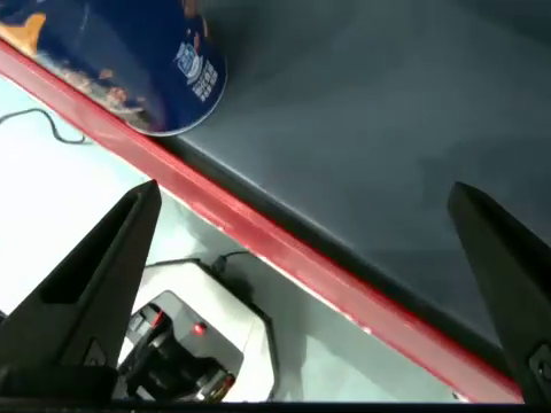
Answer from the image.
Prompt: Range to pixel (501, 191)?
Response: I'd estimate 0.170 m.

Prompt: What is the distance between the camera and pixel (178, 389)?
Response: It's roughly 0.949 m from the lens.

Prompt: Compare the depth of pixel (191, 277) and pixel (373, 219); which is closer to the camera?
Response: Pixel (373, 219).

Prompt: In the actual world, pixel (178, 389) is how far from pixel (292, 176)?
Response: About 0.941 m, straight-line.

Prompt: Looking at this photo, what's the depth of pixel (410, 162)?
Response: Looks like 0.177 m.

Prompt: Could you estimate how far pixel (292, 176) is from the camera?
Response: I'd say 0.184 m.

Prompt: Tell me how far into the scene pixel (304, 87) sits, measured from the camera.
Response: Around 0.189 m.

